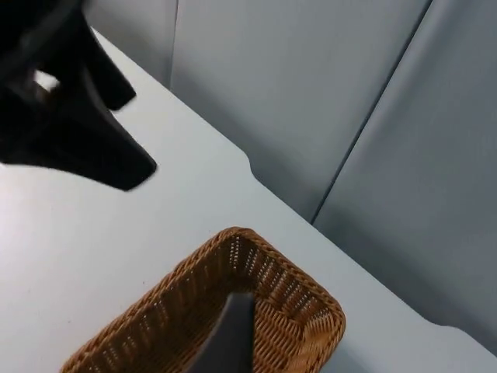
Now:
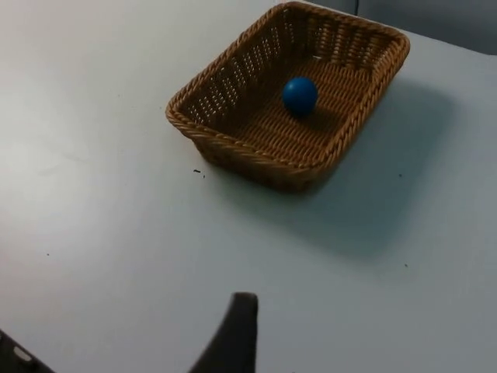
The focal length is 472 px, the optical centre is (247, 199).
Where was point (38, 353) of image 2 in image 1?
out of view
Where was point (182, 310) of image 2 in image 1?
out of view
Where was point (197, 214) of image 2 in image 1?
out of view
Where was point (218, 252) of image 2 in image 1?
out of view
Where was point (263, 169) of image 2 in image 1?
out of view
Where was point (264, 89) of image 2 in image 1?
[189, 323]
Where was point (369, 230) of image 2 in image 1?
out of view
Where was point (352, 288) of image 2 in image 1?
out of view
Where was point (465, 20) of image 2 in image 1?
[417, 262]
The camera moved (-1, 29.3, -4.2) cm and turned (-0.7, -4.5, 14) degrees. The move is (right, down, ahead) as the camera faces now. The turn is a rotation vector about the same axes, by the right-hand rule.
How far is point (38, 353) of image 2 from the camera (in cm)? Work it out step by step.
Match in image 1: out of view, so can't triangulate
Depth by eye ≈ 39.9 cm
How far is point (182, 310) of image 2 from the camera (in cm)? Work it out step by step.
Match in image 1: out of view, so can't triangulate
Depth by eye ≈ 42.2 cm
